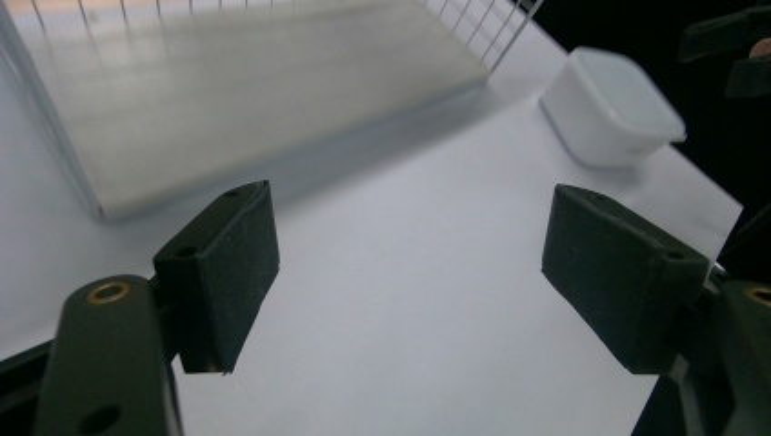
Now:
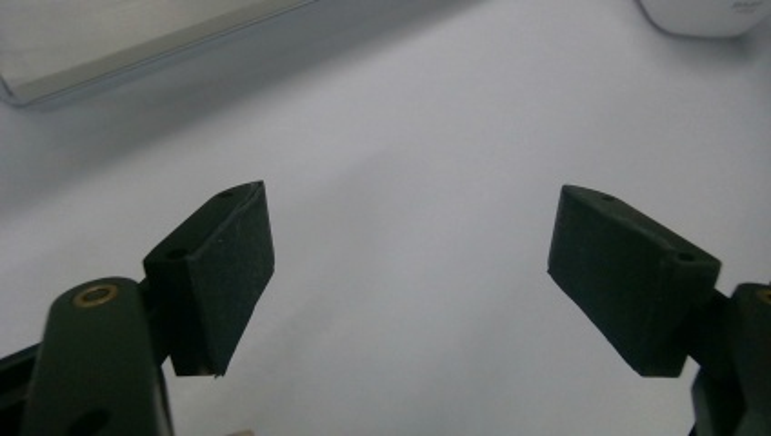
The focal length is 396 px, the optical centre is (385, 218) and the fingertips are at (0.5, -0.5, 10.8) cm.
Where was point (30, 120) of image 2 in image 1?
[109, 232]
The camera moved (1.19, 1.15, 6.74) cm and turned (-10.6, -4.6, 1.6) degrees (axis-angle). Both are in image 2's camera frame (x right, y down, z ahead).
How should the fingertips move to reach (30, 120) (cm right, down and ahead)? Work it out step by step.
In image 1: (109, 232)
Lens distortion: small
With the camera's turn undone = (109, 232) rotated by (10.6, 4.6, -1.6) degrees = (151, 166)
Shift in x = 151 - 30 = 121 px
Pixels from centre = 151 - 385 = -234 px
Depth = (focal length * move right - pixels from centre * move ahead) / shift = (396 * 1.19 - (-234) * 6.74) / 121 = (471.24 - (-1577.16)) / 121 = 2048.4 / 121 = 16.9 cm
Right of the camera ~ -15.3 cm
Down from the camera ~ -4.2 cm
From the fingertips = (right, down, depth) - fingertips = (-15.3, -4.2, 16.9) - (0.5, -0.5, 10.8) = (-15.8, -3.7, 6.1) cm
Would closing now pinch that exact spot? no
